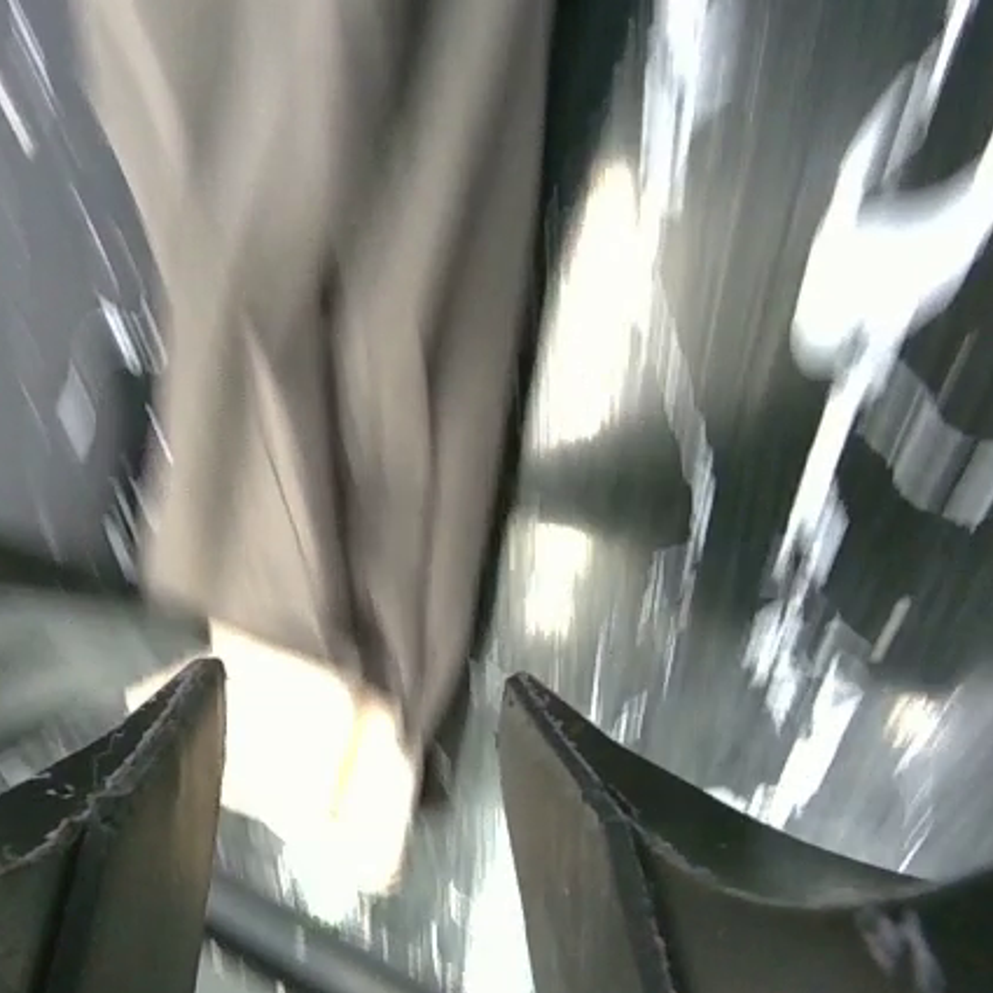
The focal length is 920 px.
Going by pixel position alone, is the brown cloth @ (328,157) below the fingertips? No.
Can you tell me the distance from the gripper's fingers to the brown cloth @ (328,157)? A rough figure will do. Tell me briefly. The Euclidean distance from the gripper fingertips to the brown cloth @ (328,157) is 9 cm.
